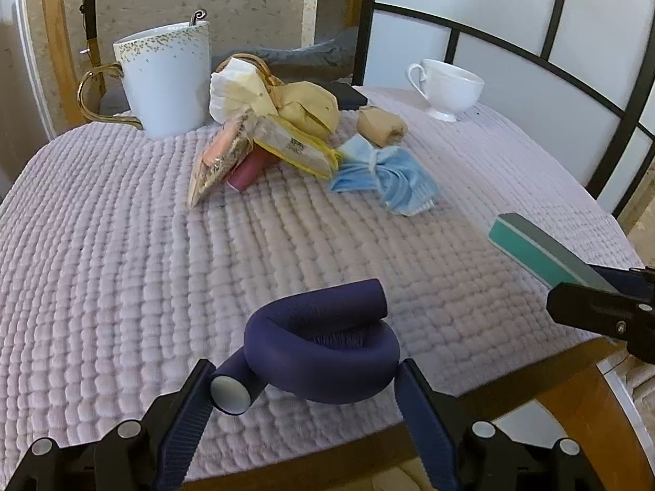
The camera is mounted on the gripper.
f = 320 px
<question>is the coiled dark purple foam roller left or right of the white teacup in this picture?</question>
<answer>Left</answer>
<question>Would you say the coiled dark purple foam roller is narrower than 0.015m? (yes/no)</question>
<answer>No</answer>
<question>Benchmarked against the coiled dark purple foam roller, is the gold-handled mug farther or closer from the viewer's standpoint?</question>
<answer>Farther</answer>
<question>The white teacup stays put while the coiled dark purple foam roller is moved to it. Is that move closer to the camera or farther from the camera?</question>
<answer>Farther</answer>
